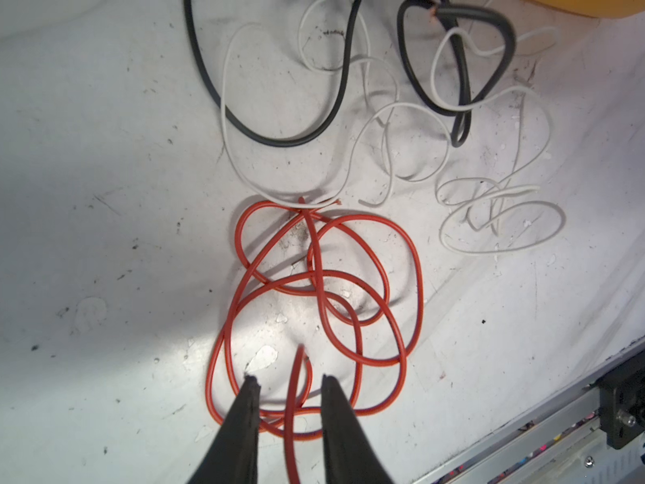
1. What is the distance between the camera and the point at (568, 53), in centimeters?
Maybe 20.6 cm.
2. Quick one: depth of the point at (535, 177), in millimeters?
Around 209 mm.
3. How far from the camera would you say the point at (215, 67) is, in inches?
Roughly 4.7 in from the viewpoint.
